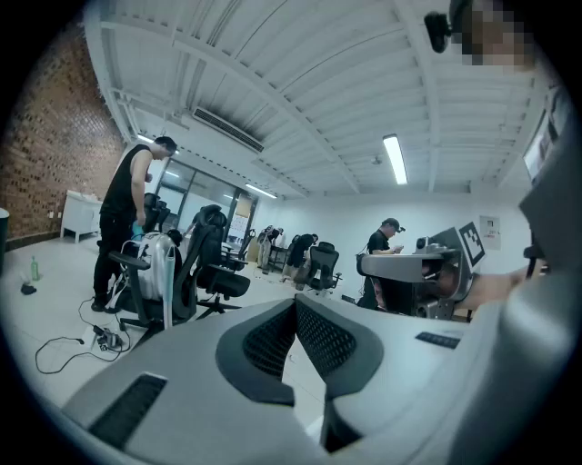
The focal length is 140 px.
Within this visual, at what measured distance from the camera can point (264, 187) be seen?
4.949m

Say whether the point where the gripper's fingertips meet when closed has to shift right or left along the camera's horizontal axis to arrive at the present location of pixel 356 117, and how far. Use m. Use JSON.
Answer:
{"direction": "right", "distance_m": 0.891}

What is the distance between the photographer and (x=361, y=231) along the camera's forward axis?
311.5 cm

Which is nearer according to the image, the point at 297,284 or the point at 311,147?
the point at 311,147

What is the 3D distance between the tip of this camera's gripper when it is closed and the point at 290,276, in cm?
370.1

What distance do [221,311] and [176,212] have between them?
12.586 feet

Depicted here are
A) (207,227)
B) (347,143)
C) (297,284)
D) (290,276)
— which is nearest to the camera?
(207,227)

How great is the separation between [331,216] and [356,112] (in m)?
2.674

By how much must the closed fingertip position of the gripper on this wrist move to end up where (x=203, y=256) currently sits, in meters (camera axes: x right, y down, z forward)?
(-0.869, 0.204, 1.068)

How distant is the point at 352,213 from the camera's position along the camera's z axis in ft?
11.106

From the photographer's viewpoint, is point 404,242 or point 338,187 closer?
point 404,242

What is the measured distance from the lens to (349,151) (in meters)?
2.231

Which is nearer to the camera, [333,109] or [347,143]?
[333,109]

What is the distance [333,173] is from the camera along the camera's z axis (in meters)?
3.081

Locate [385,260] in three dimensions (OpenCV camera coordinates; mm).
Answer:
(102, 33, 133)

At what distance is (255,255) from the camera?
466.5 centimetres

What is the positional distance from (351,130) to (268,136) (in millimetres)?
1506

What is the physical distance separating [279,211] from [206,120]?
13.093 ft

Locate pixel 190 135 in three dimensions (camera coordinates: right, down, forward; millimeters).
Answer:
(-2392, -2217, 2399)

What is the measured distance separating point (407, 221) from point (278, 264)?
3.799 m

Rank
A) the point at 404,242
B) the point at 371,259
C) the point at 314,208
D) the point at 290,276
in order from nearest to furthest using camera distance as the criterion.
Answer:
the point at 371,259
the point at 404,242
the point at 290,276
the point at 314,208

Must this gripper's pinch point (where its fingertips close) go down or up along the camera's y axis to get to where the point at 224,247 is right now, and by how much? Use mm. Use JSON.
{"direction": "down", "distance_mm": 306}

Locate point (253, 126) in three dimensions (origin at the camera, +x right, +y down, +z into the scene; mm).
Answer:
(-716, -1886, 2104)

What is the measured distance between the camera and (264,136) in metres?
2.343

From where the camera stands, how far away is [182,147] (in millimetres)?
2954

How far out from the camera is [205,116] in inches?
62.19

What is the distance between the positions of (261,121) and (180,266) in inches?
95.75
